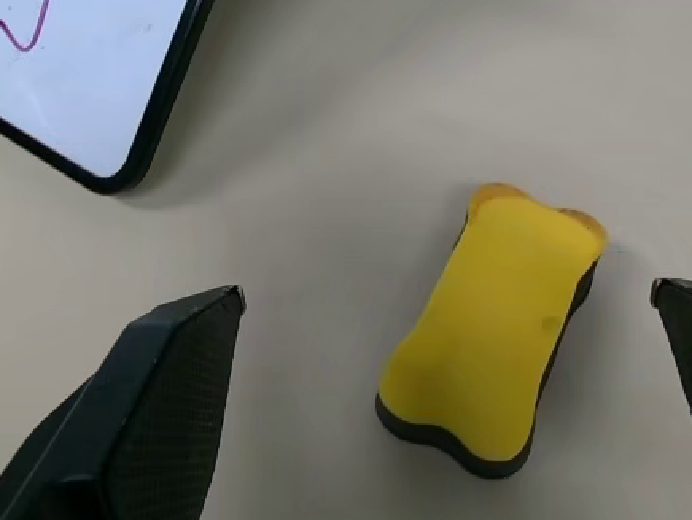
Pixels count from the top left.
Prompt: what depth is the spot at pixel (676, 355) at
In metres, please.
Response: 0.10 metres

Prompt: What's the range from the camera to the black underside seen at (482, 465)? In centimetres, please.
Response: 13 centimetres

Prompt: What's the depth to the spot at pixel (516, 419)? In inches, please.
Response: 5 inches

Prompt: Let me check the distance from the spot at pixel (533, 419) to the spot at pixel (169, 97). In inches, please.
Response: 5 inches

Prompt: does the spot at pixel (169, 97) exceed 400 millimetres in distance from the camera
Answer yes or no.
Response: no

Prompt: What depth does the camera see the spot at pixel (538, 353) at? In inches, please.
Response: 5 inches

